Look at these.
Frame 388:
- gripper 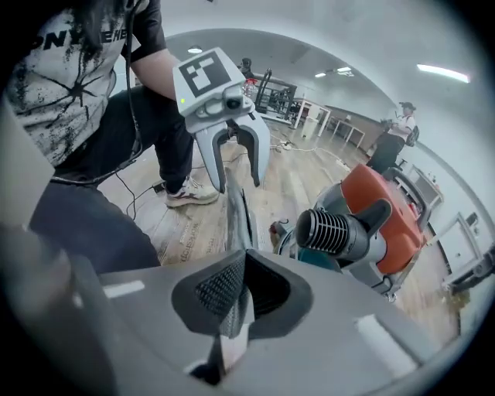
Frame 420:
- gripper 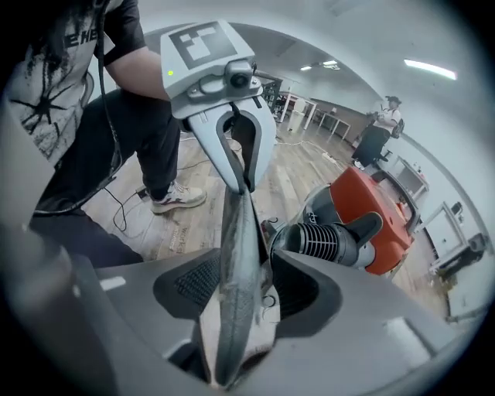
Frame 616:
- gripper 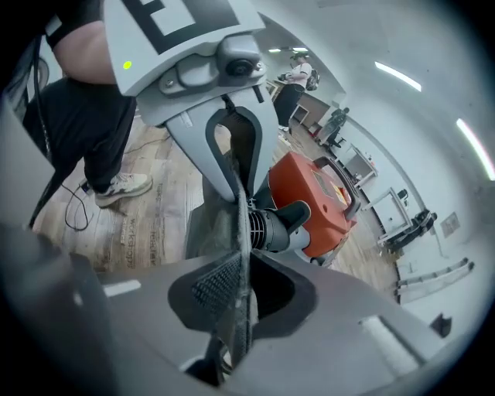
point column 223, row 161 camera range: 11 centimetres
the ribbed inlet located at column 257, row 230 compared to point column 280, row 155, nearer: the ribbed inlet located at column 257, row 230
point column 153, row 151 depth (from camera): 58 centimetres
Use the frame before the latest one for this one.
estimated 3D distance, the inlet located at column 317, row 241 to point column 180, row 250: 49 centimetres
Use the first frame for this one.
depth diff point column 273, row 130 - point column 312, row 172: 97 centimetres
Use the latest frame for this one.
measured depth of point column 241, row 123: 11 centimetres
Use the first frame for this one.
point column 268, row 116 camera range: 290 centimetres
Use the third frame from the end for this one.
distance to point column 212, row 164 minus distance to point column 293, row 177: -80 centimetres
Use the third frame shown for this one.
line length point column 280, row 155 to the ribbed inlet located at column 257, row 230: 138 centimetres
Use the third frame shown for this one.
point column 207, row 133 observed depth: 9 centimetres
